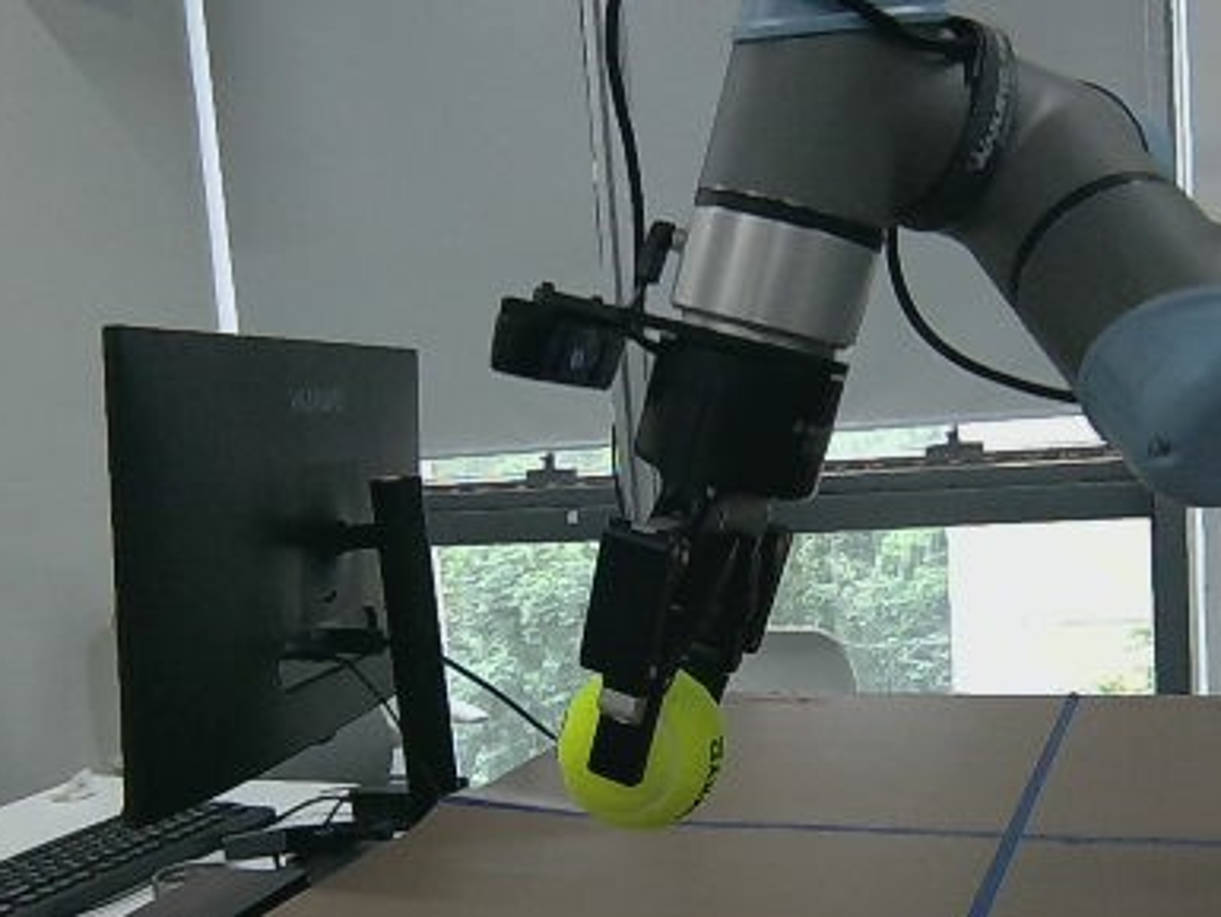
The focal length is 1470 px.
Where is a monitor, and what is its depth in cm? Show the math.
Pixel: (271, 550)
Edges: (269, 336), (289, 761)
Size in the image = sqrt((289 - 269)^2 + (761 - 336)^2) = 425 px
Real size: about 31.6 cm
Distance from the camera = focal length * real size / size in the image = 1470 * 31.6 / 425 = 109.3 cm
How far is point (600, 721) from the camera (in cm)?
56.5
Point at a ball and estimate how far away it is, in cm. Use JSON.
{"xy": [686, 750], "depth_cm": 58.7}
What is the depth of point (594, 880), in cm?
86.4
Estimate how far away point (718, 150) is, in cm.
53.8
